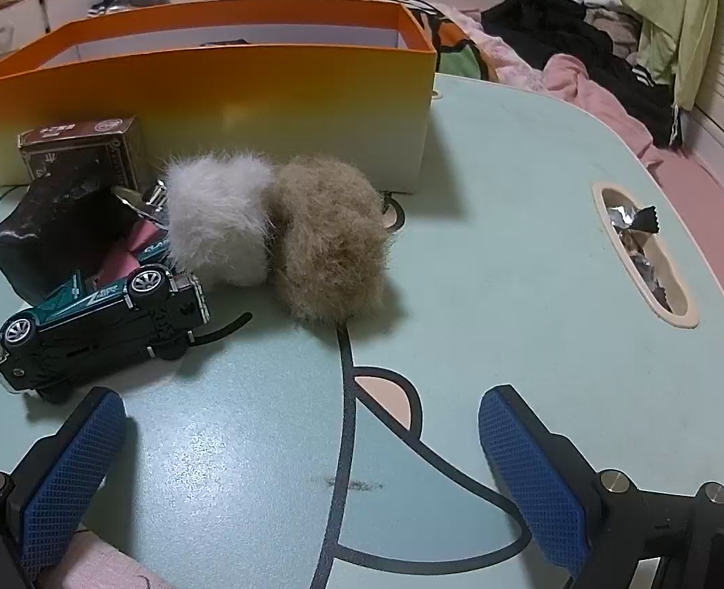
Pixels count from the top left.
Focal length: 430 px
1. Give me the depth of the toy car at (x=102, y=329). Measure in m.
Roughly 0.106 m.
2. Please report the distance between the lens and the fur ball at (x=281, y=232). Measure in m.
Roughly 0.134 m.
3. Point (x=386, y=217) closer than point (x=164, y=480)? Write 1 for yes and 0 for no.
0
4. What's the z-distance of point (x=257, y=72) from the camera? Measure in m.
Roughly 0.149 m.
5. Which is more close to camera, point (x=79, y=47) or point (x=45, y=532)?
Point (x=45, y=532).
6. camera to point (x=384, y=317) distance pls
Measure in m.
Roughly 0.150 m.
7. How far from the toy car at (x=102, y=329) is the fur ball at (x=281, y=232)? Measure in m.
Roughly 0.064 m.
